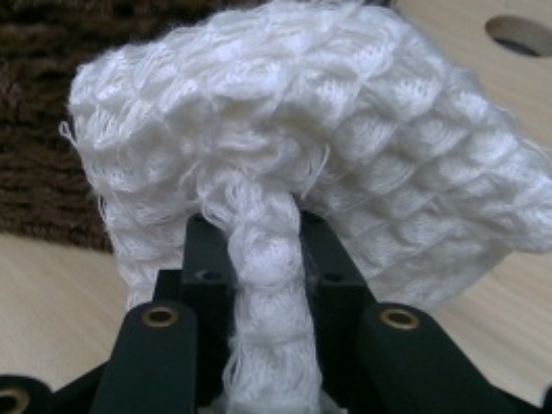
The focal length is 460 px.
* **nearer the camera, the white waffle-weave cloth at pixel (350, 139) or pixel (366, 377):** pixel (366, 377)
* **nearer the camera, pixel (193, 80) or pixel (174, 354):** pixel (174, 354)
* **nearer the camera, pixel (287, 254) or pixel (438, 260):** pixel (287, 254)
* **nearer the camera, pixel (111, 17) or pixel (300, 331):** pixel (300, 331)
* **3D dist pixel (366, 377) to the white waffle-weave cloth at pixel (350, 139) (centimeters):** 4.3
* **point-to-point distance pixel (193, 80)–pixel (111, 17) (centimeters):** 3.4
